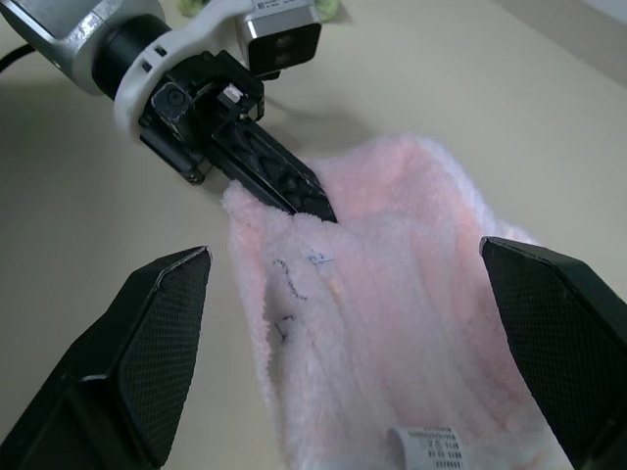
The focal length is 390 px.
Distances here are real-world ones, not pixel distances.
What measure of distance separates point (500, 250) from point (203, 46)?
6.40 inches

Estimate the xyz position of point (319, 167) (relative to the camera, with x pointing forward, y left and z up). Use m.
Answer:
(0.216, -0.006, 0.037)

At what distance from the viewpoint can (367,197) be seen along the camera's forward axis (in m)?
0.205

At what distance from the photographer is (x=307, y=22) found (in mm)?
195

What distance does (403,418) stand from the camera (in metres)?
0.133

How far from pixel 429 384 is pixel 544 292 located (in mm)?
77

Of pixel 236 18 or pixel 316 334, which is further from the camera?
pixel 236 18

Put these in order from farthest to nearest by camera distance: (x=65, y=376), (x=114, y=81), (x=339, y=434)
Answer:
(x=114, y=81) → (x=339, y=434) → (x=65, y=376)

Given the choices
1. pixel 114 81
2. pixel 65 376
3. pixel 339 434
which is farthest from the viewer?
pixel 114 81

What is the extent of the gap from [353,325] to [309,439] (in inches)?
1.62

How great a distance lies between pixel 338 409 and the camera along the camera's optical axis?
0.116 m

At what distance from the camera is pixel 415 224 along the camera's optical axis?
0.576ft

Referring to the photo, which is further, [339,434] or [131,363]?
[339,434]

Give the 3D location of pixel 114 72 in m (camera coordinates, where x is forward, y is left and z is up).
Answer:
(0.181, 0.092, 0.076)

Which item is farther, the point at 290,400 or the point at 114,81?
the point at 114,81

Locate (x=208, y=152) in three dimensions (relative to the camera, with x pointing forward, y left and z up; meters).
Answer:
(0.189, 0.049, 0.040)

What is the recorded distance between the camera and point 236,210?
0.651ft

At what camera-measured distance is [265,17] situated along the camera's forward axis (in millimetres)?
188

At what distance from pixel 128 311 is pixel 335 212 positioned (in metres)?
0.139

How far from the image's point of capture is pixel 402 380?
0.141 meters

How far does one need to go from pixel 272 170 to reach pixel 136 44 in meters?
0.085

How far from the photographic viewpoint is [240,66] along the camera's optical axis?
0.189m

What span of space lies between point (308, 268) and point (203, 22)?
0.426 feet
